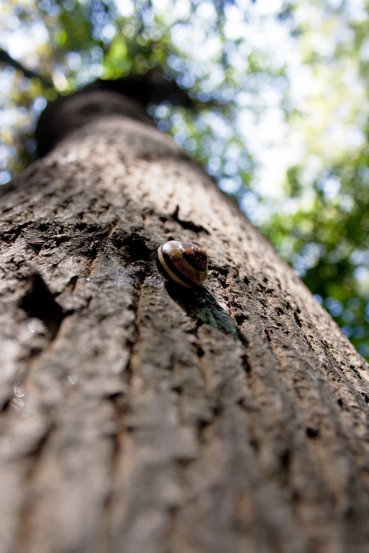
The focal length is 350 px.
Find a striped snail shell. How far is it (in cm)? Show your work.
Position in the image: (182, 263)
Edges: (158, 249), (206, 276)
Size in the image = √((206 - 158)² + (276 - 249)²) = 55 px
True size ≈ 2.0 cm
Distance = focal length · true size / size in the image = 350 · 2.0 / 55 = 12.7 cm
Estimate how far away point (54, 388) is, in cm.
8.4
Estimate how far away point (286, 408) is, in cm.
9.3
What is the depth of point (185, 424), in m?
0.083
